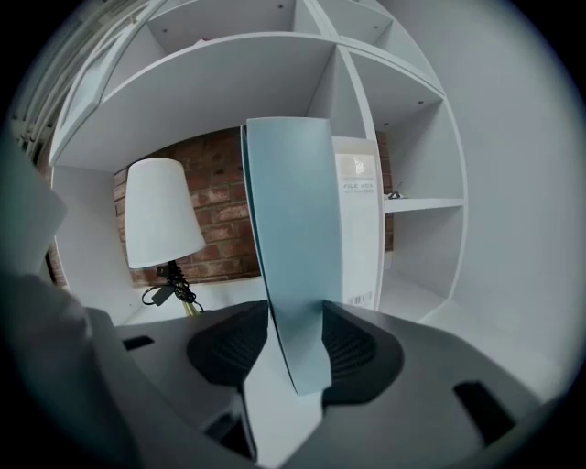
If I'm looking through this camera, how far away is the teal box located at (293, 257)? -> 8.7 cm
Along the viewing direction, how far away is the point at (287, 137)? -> 7.5 cm
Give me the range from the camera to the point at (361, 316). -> 6.3 cm
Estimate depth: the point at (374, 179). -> 11.9 cm
